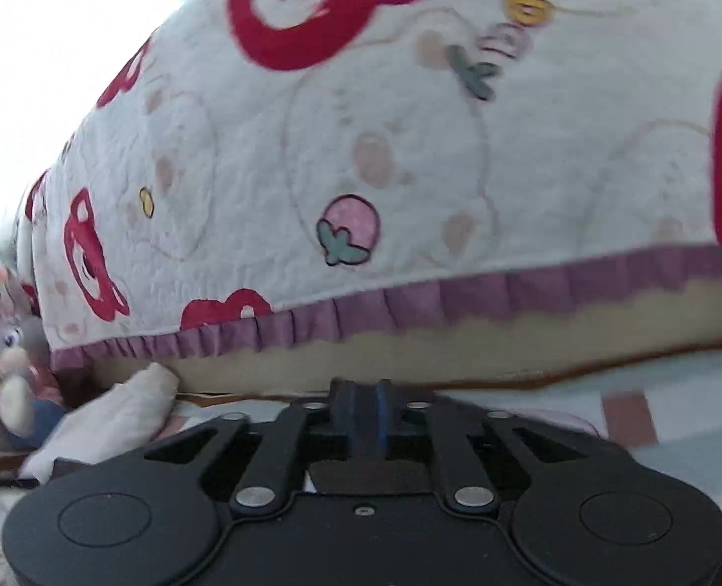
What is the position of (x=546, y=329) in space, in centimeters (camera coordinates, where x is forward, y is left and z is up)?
(32.4, -17.9, -3.4)

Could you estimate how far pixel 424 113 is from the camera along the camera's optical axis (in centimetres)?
27.8

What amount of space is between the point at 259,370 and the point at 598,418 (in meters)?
0.42

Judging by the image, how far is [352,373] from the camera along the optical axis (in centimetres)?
43.8

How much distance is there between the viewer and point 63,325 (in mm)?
622

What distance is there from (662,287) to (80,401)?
1205 mm

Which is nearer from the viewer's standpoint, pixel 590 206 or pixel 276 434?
pixel 276 434

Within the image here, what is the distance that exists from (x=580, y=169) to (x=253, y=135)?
30.5 cm

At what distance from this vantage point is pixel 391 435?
9.3 centimetres

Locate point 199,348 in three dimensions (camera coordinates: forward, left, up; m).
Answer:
(0.518, 0.243, -0.082)

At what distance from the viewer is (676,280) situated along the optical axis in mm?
248

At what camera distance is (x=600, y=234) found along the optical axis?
26.5 cm

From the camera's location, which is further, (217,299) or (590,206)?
(217,299)

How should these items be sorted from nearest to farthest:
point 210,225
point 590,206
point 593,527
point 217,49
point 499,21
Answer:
point 593,527 < point 499,21 < point 590,206 < point 217,49 < point 210,225

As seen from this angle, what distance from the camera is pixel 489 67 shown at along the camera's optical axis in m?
0.24

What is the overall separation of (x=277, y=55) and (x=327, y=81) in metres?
0.06

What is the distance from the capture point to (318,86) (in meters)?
0.30

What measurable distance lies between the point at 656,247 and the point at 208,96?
18.46 inches

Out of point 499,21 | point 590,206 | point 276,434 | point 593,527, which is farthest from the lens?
point 590,206

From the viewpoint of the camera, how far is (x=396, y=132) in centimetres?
29.3

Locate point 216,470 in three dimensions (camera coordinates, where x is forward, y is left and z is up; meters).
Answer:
(0.066, 0.030, -0.037)

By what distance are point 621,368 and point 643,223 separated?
151 mm

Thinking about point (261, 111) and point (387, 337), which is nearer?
point (261, 111)
